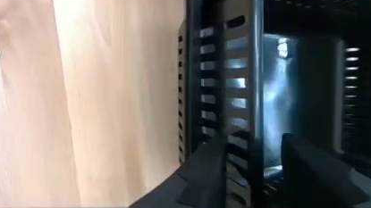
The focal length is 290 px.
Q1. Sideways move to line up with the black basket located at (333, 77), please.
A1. right 9.6 centimeters

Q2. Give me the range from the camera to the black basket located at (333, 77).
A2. 28.7 centimeters

